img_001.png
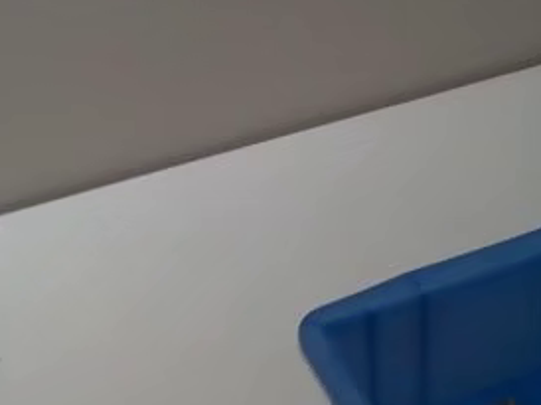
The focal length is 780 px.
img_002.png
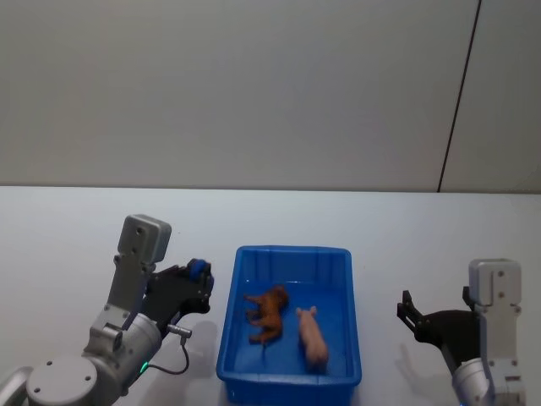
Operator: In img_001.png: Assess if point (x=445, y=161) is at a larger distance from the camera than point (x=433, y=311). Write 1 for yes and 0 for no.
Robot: 1
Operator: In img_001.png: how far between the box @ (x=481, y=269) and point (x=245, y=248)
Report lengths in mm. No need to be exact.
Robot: 168 mm
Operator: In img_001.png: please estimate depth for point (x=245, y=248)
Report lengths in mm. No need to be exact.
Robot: 438 mm
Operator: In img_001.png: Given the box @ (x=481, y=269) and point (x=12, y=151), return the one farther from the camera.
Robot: point (x=12, y=151)
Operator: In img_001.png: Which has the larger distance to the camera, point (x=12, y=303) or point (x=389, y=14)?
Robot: point (x=389, y=14)
